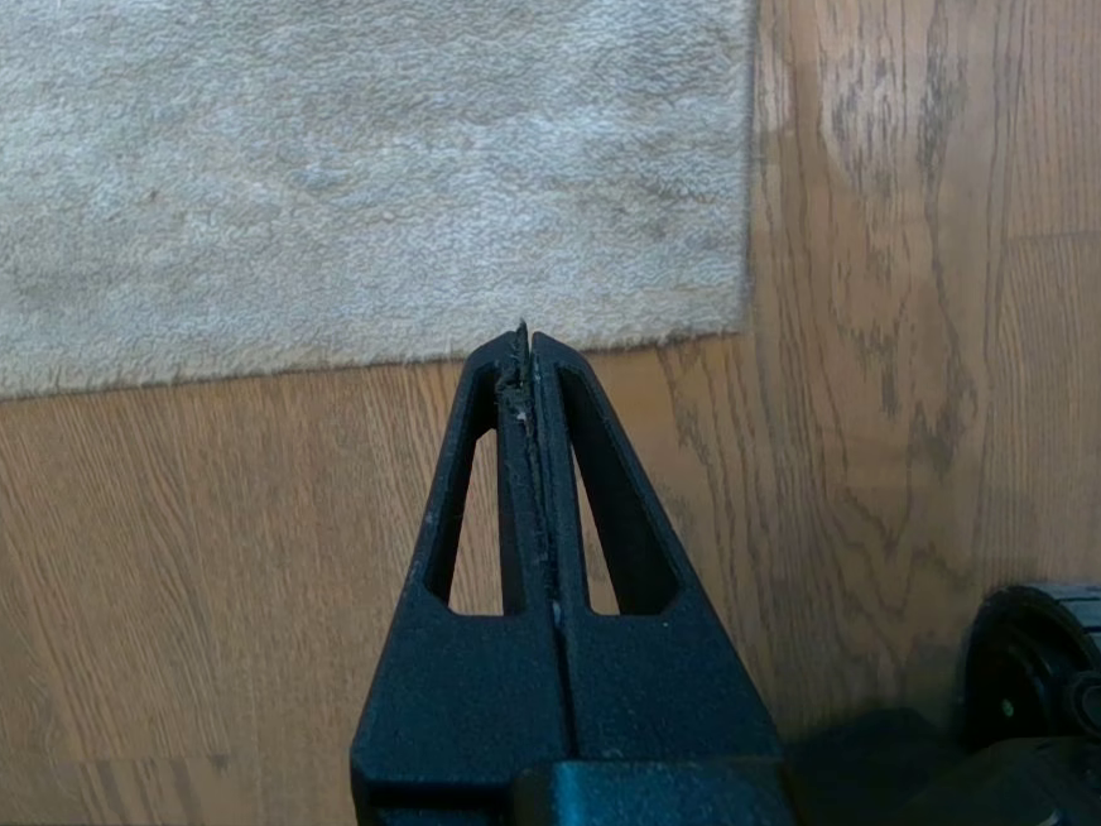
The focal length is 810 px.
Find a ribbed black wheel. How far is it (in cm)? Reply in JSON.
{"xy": [1062, 635], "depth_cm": 46.8}
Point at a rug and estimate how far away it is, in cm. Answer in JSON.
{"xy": [46, 164], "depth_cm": 47.4}
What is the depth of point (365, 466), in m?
0.529
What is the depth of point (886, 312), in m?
0.488
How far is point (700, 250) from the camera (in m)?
0.465
